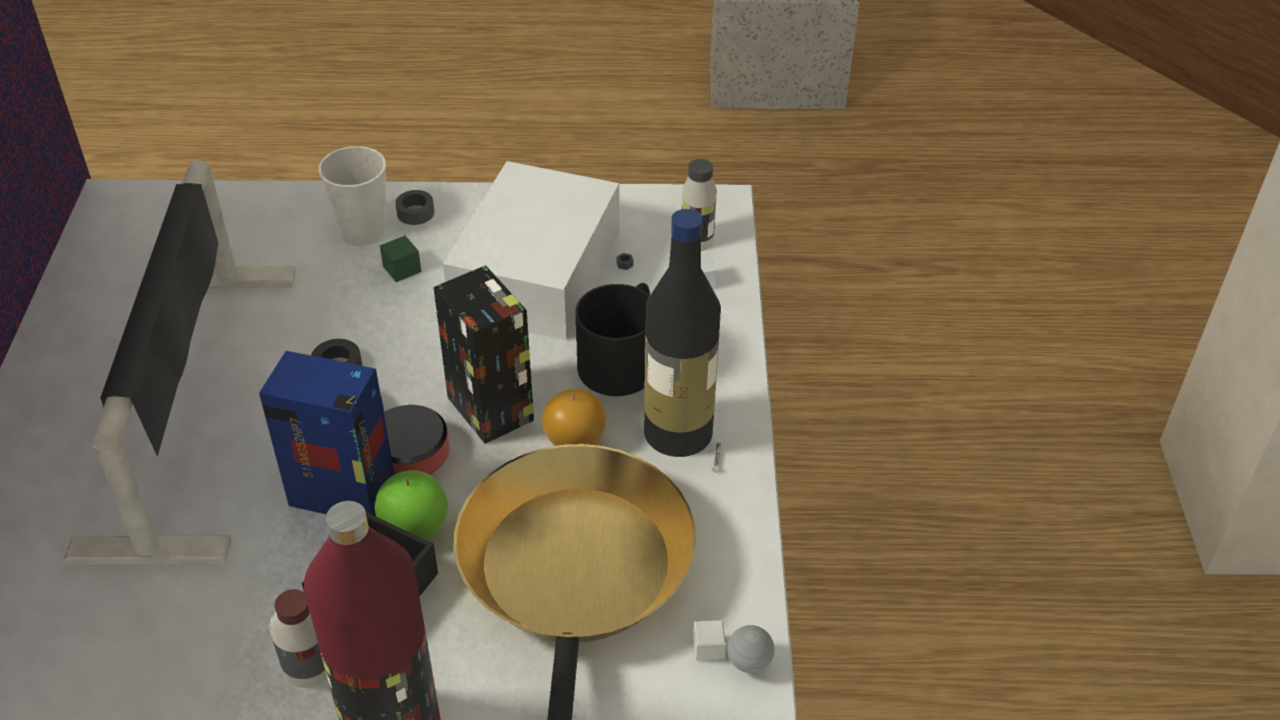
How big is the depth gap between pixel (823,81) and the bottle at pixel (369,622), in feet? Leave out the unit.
8.1
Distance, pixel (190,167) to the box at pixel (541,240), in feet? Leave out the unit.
1.3
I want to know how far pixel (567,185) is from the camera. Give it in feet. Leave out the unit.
5.7
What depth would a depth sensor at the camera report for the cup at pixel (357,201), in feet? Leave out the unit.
5.6
